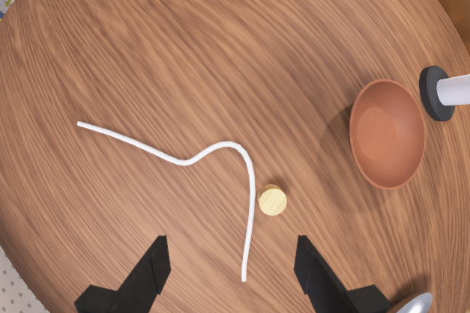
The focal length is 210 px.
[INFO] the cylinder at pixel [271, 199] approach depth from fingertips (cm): 10.9
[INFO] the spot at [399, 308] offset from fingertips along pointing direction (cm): 9.2
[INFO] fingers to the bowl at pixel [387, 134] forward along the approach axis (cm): 12.2
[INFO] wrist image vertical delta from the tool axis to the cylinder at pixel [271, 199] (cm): 0.2 up
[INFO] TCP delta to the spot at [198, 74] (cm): 3.9 to the left, 14.1 up, 13.0 forward
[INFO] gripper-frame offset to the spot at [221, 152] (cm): 1.2 to the left, 5.0 up, 13.1 forward
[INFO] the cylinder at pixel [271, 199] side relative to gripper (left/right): right
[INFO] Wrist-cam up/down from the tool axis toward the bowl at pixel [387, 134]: up
